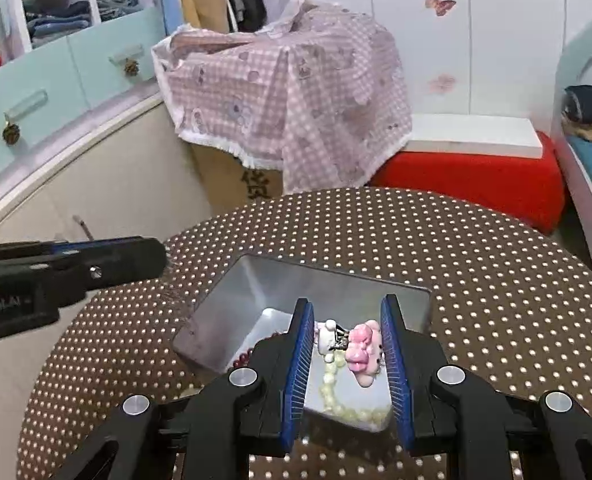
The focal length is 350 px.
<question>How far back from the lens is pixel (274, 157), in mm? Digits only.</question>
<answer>887</answer>
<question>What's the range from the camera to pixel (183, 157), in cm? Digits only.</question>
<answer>108.0</answer>
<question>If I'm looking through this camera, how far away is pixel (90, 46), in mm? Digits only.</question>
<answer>780</answer>
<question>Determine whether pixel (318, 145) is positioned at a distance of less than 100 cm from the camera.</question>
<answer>Yes.</answer>
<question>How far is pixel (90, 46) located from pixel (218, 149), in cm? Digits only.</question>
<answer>53.1</answer>
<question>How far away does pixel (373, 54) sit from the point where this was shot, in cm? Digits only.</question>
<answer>106.1</answer>
